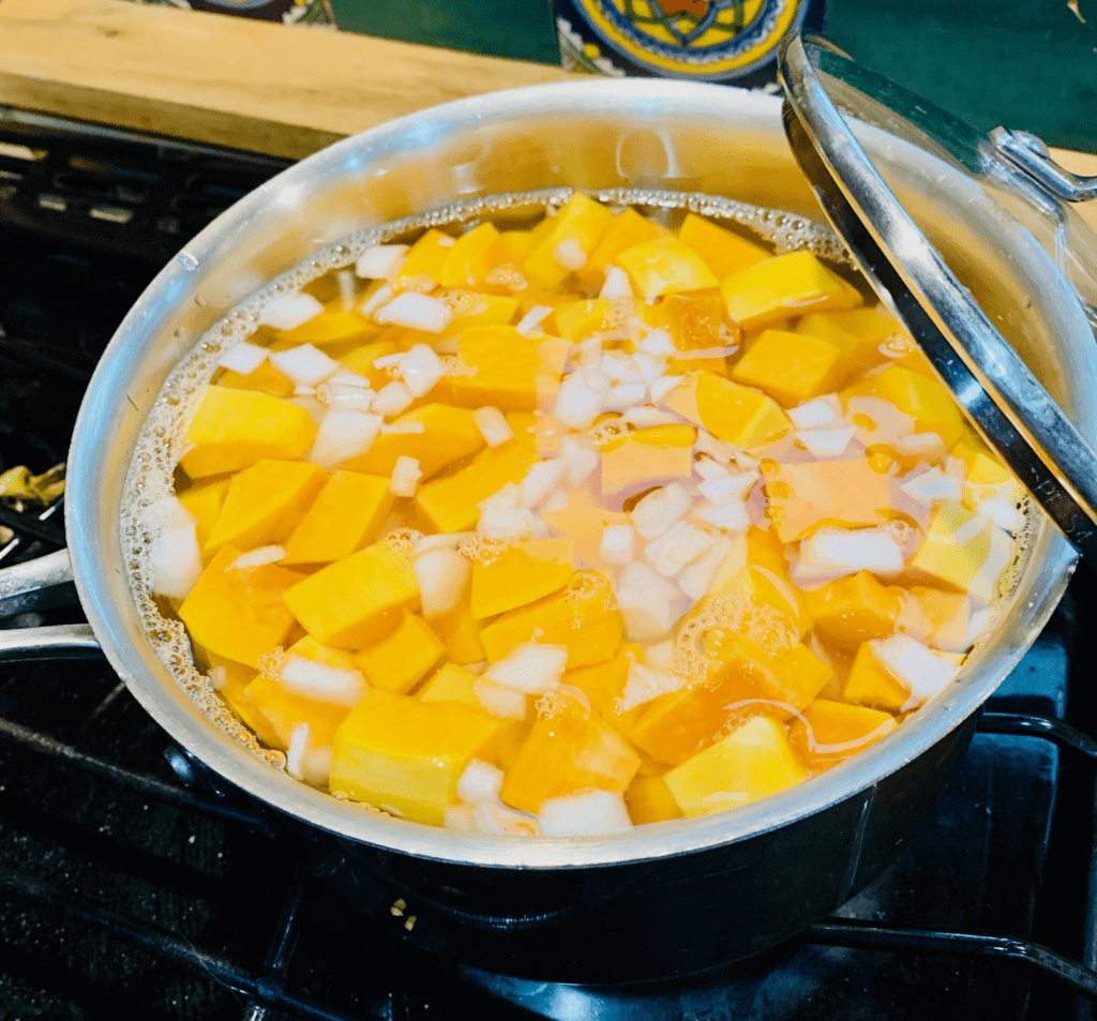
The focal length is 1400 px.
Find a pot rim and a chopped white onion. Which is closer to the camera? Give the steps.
Pot rim: at (404, 831), depth ≈ 32.7 cm
Chopped white onion: at (584, 814), depth ≈ 37.0 cm
Comparison: 32.7 < 37.0
Answer: pot rim
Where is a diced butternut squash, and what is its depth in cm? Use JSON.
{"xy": [408, 752], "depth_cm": 37.1}
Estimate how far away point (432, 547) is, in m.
0.425
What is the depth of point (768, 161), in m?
0.488
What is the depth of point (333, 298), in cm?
51.5
